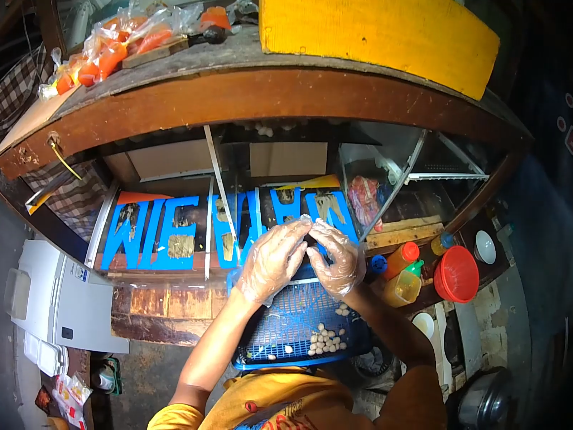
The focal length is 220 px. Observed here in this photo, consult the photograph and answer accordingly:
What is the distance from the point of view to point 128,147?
489 millimetres

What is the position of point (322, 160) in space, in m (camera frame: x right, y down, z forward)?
(0.127, -0.189, 0.755)

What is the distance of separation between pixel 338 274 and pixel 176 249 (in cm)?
45.7

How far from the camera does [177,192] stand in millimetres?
781

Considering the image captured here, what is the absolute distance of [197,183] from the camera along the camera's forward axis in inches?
29.97

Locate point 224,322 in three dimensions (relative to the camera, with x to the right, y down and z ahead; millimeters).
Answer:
(-103, 188, 342)

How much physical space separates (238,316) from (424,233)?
67.5 centimetres

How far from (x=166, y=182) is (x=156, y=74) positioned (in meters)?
0.66

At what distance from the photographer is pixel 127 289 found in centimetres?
60.9

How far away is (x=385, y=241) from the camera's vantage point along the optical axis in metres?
0.65

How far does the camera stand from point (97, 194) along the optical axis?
0.76m

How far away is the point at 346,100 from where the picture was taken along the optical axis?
0.759 ft

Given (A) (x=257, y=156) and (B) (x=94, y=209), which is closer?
(A) (x=257, y=156)

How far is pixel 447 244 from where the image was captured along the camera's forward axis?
24.09 inches

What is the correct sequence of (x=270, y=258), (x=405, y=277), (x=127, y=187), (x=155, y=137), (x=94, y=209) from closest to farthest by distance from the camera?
(x=270, y=258) < (x=155, y=137) < (x=405, y=277) < (x=127, y=187) < (x=94, y=209)

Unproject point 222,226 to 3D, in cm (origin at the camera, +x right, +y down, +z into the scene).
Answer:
(-19.0, 3.4, 63.9)

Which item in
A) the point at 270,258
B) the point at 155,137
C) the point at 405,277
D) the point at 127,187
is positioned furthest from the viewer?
the point at 127,187

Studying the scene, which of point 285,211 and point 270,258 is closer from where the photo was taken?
point 270,258

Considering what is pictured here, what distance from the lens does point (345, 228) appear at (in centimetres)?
67.2

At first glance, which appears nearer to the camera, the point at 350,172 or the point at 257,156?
the point at 257,156

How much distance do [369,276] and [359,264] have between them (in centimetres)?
33.8

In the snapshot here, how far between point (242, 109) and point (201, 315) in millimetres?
619

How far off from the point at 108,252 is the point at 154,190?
0.32 metres
